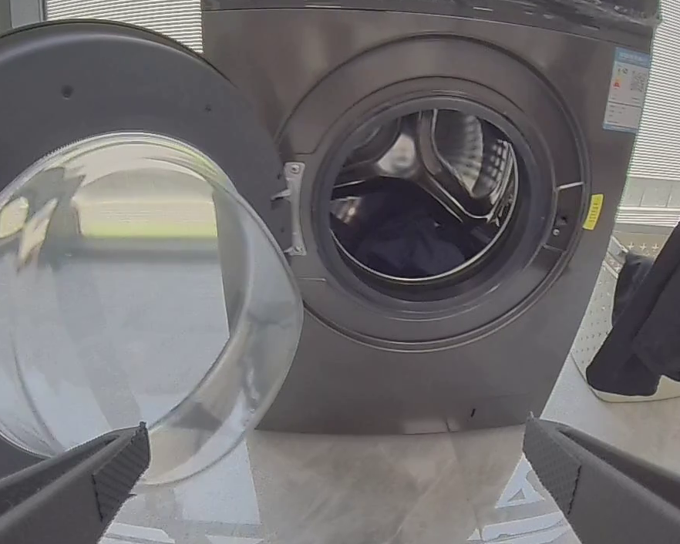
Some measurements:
the depth at the surface at (340, 393)?
[a] 27 inches
[b] 15 inches
[c] 8 inches
-> a
With the surface at (84, 134) as zero, what's the depth of the surface at (658, 277)?
[a] 5 inches
[b] 2 inches
-> a
Next: the surface at (573, 327) or the surface at (670, 89), which is closer to the camera?
[a] the surface at (573, 327)
[b] the surface at (670, 89)
-> a
Depth reading at the surface at (447, 537)?
[a] 11 inches
[b] 23 inches
[c] 92 inches
[d] 46 inches
-> b
